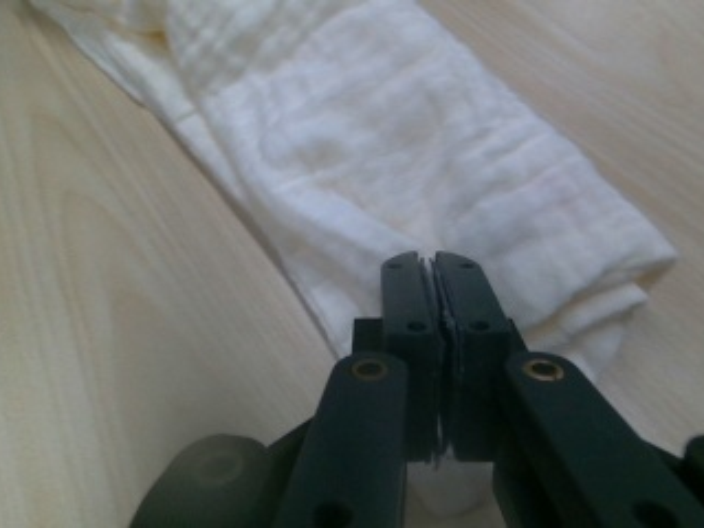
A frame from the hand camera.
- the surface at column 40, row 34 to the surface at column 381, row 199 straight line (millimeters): 160
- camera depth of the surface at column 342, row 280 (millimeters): 108
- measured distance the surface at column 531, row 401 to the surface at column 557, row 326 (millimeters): 36
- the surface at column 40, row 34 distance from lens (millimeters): 191
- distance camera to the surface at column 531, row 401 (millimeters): 62
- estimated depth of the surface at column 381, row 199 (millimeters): 125
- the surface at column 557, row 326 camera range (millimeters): 93
